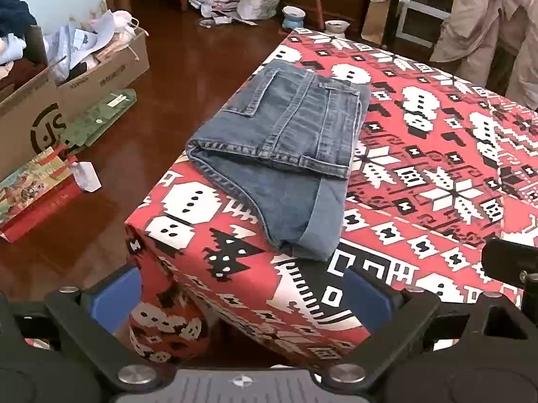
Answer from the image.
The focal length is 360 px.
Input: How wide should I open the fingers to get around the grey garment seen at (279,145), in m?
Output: about 0.185 m
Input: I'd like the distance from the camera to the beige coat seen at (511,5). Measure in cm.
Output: about 82.3 cm
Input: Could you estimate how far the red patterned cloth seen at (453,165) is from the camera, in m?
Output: about 0.450 m
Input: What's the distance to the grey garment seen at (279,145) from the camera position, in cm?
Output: about 41.5 cm
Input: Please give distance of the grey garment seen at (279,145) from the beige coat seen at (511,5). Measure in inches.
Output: about 43.3 in
